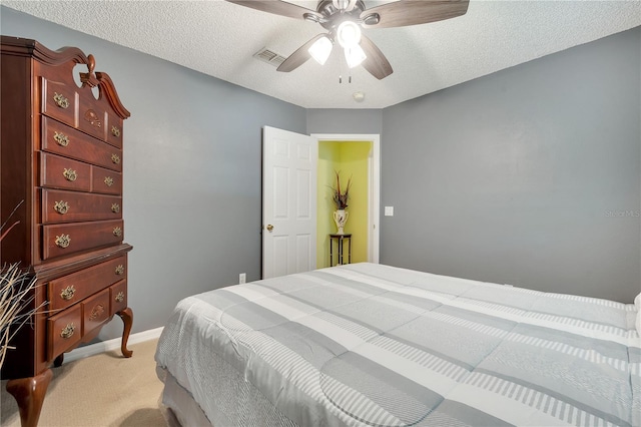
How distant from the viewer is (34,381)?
115cm

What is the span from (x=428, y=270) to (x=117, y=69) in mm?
3493

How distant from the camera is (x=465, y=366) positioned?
78 centimetres

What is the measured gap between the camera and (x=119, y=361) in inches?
79.2

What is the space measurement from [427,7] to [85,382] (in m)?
2.94

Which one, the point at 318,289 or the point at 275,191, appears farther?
the point at 275,191

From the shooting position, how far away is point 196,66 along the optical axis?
2.54 meters

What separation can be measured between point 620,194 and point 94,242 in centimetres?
359

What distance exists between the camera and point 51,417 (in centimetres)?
144

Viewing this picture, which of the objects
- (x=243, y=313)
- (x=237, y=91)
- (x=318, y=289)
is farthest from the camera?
(x=237, y=91)

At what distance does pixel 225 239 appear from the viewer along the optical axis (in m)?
2.89

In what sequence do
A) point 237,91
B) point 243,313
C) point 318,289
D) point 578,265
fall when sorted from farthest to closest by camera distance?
1. point 237,91
2. point 578,265
3. point 318,289
4. point 243,313

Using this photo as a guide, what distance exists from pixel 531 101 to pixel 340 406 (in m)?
2.94

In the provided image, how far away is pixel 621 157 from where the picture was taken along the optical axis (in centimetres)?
204

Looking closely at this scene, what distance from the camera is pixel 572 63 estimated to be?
2.22 metres

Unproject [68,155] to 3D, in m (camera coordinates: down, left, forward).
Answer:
(-0.29, 1.27, 1.38)

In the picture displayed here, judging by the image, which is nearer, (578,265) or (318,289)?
(318,289)

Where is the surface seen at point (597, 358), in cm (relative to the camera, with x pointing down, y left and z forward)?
(42, -81, 80)

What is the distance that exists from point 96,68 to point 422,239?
11.2 ft

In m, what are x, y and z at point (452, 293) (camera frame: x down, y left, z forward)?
(0.42, -0.70, 1.45)

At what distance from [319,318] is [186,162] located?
2159 millimetres

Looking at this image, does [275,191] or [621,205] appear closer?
[621,205]

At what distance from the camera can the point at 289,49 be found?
2.25 metres
